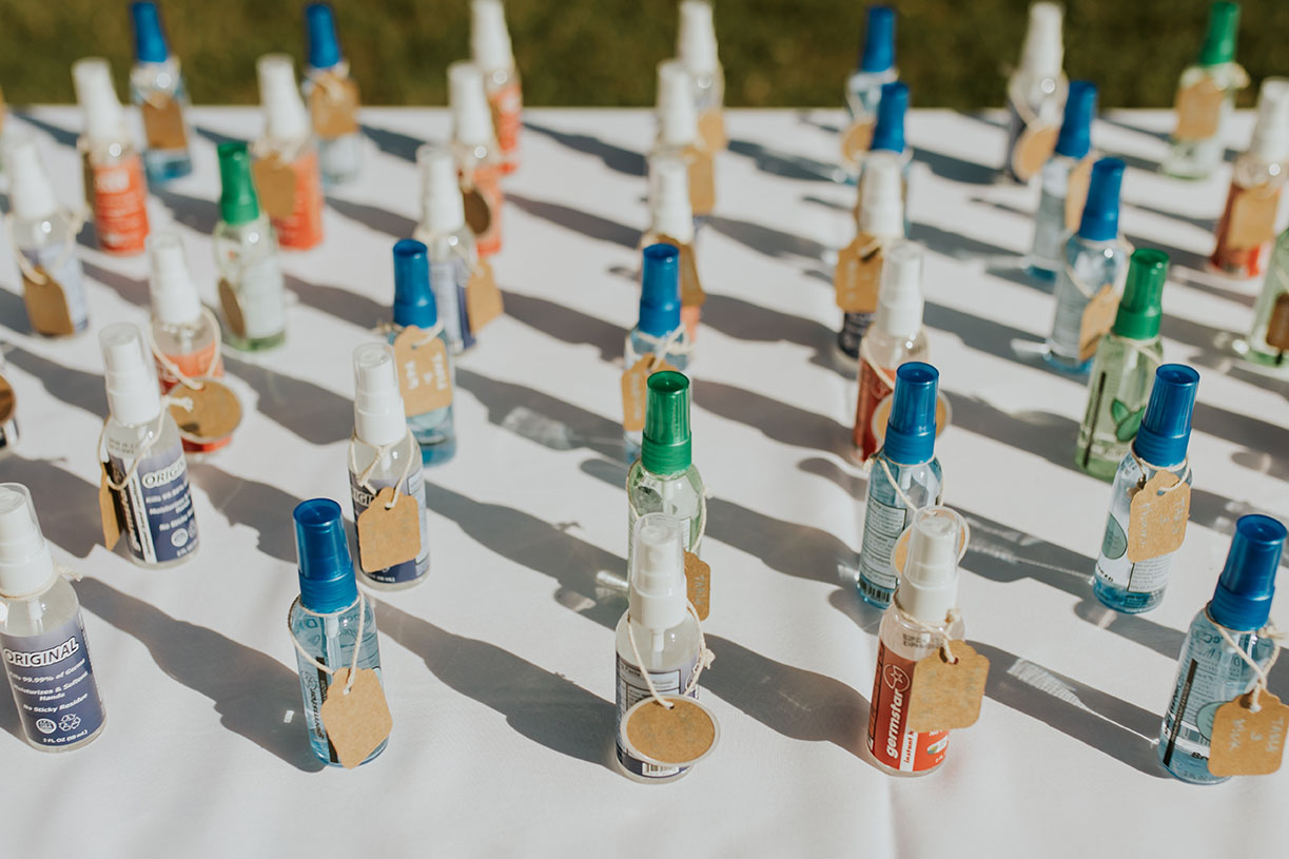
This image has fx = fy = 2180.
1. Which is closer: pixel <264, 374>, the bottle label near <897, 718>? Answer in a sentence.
In the comparison between pixel <264, 374> and the bottle label near <897, 718>, the closer to the camera is the bottle label near <897, 718>.
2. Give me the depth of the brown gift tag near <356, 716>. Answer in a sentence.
Seen from the camera, the brown gift tag near <356, 716> lies at a depth of 89 centimeters.
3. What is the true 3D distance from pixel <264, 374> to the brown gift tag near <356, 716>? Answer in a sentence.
Pixel <264, 374> and the brown gift tag near <356, 716> are 35 centimeters apart.
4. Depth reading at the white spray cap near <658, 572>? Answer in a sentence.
The white spray cap near <658, 572> appears at a camera distance of 87 centimeters.
